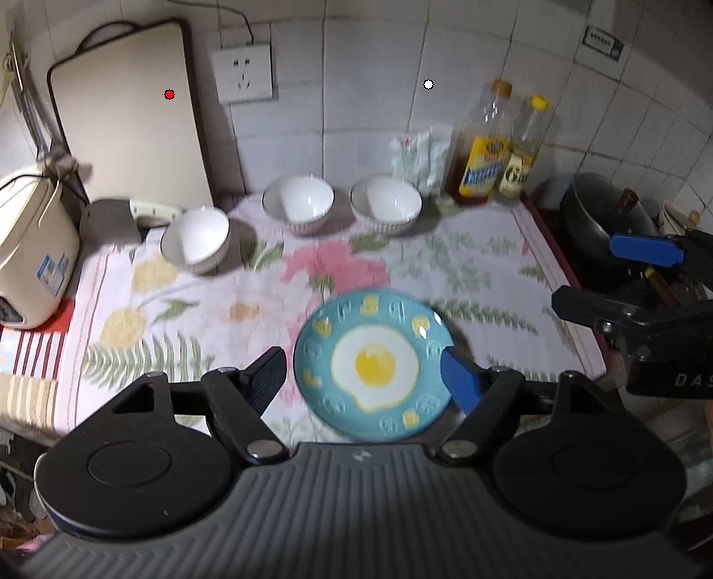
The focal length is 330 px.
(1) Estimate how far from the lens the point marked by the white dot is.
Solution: ~47.7cm
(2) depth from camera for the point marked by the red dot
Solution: ~38.3cm
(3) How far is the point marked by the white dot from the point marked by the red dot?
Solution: ~41.1cm
